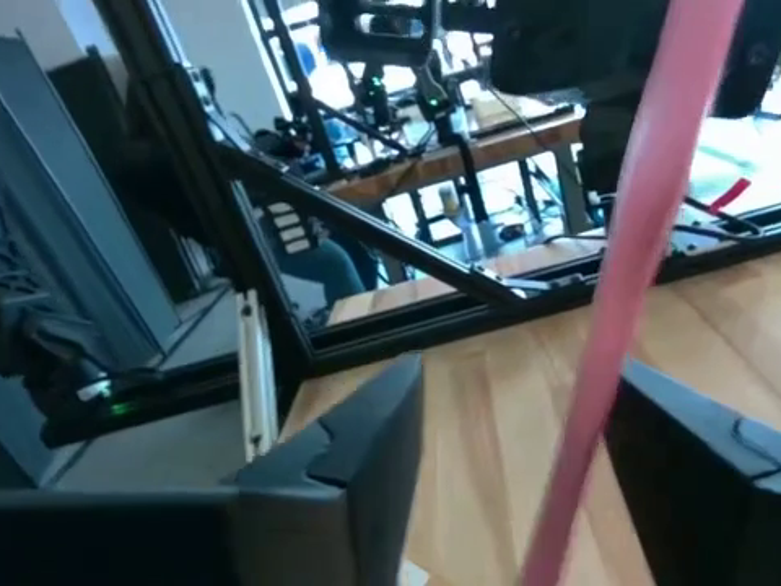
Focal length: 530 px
Measured left/right from the fingertips, the pink shaft seen at (710,33) sits 0.8 inches right.
Relative to the camera, the pink shaft seen at (710,33) sits at a depth of 2.6 inches.
The tool-frame vertical offset from the gripper line to the pink shaft seen at (710,33) comes out to 2.5 inches up.
